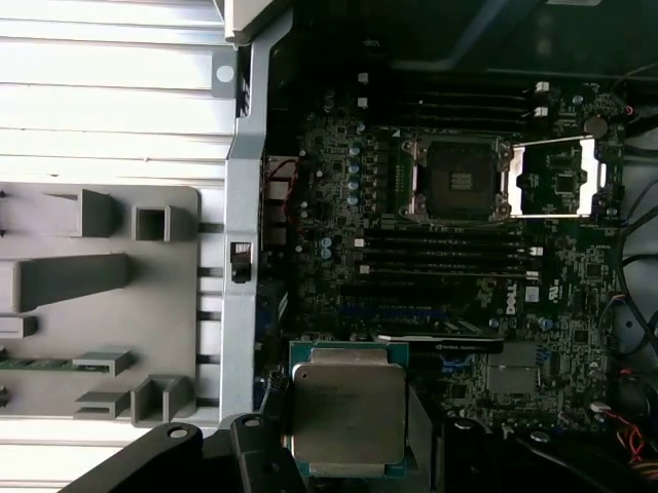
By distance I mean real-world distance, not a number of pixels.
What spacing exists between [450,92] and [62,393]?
1.423 feet

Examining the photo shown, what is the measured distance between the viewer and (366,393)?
0.501 feet

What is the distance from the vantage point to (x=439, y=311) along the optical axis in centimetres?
35.0

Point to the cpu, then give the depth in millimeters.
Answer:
(349, 416), 153 millimeters

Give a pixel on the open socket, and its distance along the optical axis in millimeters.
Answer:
(458, 182), 348 millimeters

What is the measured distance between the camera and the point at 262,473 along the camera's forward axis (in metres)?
0.09

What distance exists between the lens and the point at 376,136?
347 mm

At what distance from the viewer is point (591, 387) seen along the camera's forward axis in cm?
35.7

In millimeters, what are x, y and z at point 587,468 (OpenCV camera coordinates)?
(59, 49, 92)

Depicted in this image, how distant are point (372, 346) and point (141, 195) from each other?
282mm

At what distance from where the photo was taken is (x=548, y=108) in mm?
349

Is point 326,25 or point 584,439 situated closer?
point 326,25

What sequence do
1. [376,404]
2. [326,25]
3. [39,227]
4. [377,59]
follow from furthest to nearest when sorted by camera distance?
[39,227], [377,59], [326,25], [376,404]

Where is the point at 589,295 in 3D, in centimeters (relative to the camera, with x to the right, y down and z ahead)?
(23.0, 3.6, 35.4)

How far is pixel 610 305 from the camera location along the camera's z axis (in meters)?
0.34

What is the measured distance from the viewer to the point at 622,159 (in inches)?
13.87

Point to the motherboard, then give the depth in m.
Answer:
(339, 205), 0.349 m

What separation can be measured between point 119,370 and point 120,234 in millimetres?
118

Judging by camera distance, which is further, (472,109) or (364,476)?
(472,109)

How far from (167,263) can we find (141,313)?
0.167 ft
